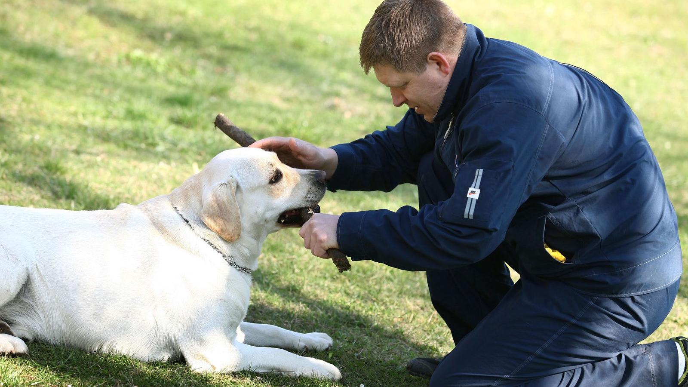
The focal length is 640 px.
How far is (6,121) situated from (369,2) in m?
11.2

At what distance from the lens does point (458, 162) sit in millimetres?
3242

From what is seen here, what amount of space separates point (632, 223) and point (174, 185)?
13.9ft

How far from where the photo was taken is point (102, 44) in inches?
414

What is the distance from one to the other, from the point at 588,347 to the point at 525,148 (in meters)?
1.21

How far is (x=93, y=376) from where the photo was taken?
325 cm

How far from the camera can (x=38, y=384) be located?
10.2ft

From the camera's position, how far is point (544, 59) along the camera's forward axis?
3.21 m

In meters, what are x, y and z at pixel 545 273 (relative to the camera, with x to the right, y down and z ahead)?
(1.07, 0.42, 3.38)

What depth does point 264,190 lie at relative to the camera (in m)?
3.71

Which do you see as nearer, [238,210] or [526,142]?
[526,142]

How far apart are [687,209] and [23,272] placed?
7445 mm

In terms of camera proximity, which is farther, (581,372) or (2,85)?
(2,85)

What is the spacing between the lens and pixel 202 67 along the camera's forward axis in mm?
10570

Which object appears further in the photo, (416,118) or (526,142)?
(416,118)

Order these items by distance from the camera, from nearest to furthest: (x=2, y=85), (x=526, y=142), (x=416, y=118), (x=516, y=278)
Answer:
(x=526, y=142) → (x=416, y=118) → (x=516, y=278) → (x=2, y=85)

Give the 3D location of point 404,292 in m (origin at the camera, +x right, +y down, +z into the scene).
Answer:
(0.48, 0.79, 5.11)

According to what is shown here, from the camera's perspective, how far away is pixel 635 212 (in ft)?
10.4

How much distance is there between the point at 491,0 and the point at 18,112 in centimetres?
1430

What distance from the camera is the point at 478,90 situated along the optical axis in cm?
312

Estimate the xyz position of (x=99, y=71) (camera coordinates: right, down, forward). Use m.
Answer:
(-3.62, -1.80, 9.48)

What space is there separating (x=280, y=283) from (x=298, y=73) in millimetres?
6963

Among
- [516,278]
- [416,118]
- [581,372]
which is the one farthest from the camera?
[516,278]
